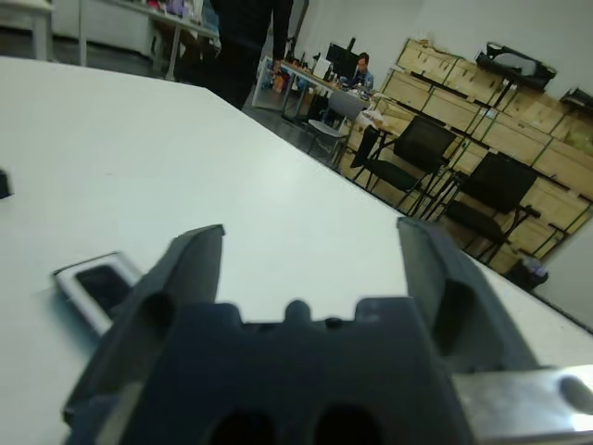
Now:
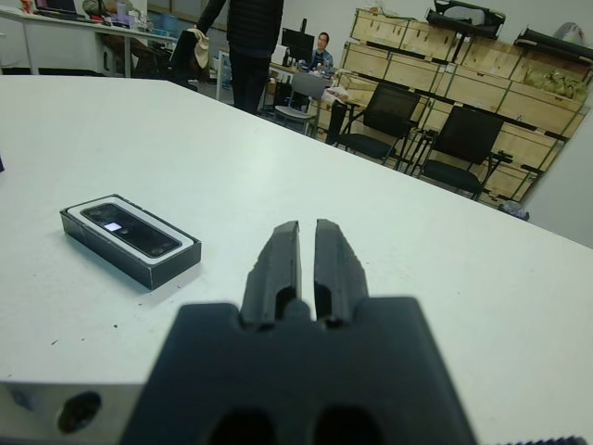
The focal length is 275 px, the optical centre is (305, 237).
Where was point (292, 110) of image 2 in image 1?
[324, 126]
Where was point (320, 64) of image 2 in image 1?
[360, 84]
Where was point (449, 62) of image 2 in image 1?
[491, 107]
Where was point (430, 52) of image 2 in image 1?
[473, 93]
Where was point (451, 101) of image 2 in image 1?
[487, 146]
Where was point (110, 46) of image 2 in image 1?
[161, 31]
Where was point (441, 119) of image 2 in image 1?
[473, 162]
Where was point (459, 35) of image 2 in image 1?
[506, 82]
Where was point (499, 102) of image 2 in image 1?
[536, 156]
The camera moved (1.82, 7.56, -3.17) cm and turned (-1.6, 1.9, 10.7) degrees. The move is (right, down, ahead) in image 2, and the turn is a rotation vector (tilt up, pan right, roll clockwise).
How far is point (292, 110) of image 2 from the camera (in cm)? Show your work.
Same point in image 1: (324, 126)
Lens distortion: small
With the camera's turn undone = (324, 126) rotated by (1.6, -1.9, -10.7) degrees = (293, 116)
Shift in y = 116 - 110 = 6 px, too small to triangulate
Estimated depth ≈ 266.1 cm
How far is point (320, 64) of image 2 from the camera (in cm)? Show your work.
Same point in image 1: (360, 84)
Lens distortion: small
With the camera's turn undone = (360, 84) rotated by (1.6, -1.9, -10.7) degrees = (321, 68)
Shift in y = 68 - 64 = 4 px, too small to triangulate
Estimated depth ≈ 343.9 cm
